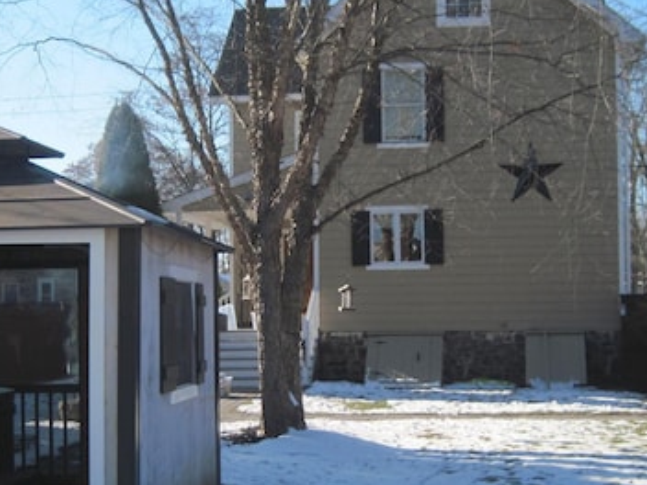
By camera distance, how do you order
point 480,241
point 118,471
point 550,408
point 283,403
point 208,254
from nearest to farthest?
1. point 118,471
2. point 208,254
3. point 283,403
4. point 550,408
5. point 480,241

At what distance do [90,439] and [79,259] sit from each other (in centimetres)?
196

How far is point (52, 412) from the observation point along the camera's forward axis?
836 cm

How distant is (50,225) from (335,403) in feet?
37.5

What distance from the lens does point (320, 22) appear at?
470 inches

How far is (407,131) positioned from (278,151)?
9.02 meters

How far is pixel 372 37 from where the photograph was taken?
12.3m

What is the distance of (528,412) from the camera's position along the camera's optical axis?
15797 millimetres

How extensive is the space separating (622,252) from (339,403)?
7.54 meters

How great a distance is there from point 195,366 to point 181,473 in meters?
0.84

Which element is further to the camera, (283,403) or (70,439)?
(283,403)

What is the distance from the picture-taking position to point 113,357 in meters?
6.30

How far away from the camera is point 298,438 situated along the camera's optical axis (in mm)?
11802

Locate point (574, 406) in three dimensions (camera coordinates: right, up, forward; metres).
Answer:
(4.18, -2.74, 16.48)

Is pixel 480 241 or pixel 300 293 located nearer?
pixel 300 293

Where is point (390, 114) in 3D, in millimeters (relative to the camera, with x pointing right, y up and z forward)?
(1410, 2685, 20886)

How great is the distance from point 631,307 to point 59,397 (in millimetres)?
13888

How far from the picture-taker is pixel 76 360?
8415 mm

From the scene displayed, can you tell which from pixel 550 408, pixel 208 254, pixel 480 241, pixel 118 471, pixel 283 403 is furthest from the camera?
pixel 480 241

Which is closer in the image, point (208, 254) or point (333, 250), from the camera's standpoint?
point (208, 254)

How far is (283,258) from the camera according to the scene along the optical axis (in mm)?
12623

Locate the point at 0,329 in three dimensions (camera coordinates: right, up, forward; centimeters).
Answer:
(-264, -72, 811)

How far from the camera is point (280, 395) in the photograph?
12130 millimetres
